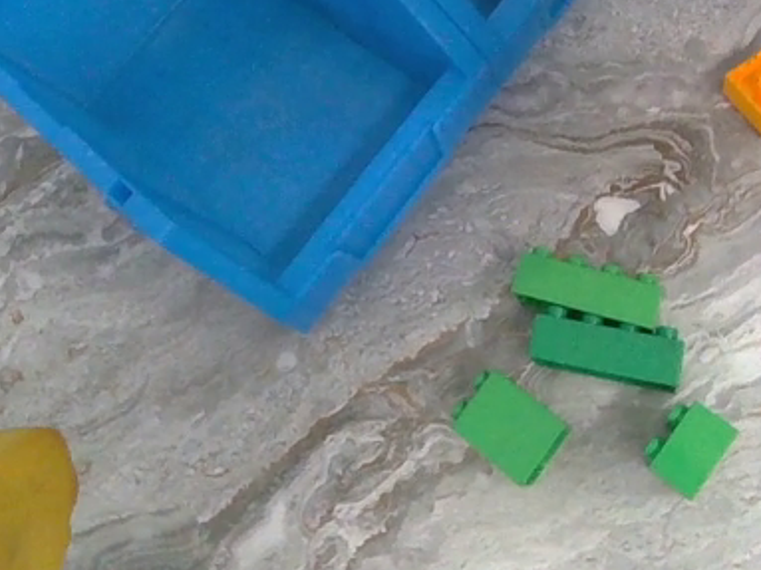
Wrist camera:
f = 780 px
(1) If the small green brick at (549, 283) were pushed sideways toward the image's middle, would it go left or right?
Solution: left
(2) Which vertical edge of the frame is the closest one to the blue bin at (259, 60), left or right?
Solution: left
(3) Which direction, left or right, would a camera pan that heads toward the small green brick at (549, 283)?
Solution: right
